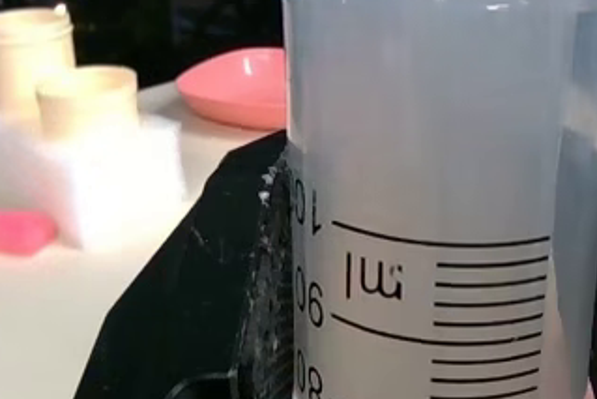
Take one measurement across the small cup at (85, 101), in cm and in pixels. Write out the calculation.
Real size ≈ 5.7 cm
Edge pixels: (40, 109), (135, 93)
Apparent size = √((135 − 40)² + (109 − 93)²) = 96 px
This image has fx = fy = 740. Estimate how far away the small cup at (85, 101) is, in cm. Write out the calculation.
Distance = focal length × real size ÷ apparent size = 740 × 5.7 ÷ 96 = 43.9 cm
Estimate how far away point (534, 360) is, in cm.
7.7
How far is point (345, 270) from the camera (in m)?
0.08
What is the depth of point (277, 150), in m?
0.09
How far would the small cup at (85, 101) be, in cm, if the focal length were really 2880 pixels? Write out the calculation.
Distance = focal length × real size ÷ apparent size = 2880 × 5.7 ÷ 96 = 171.0 cm
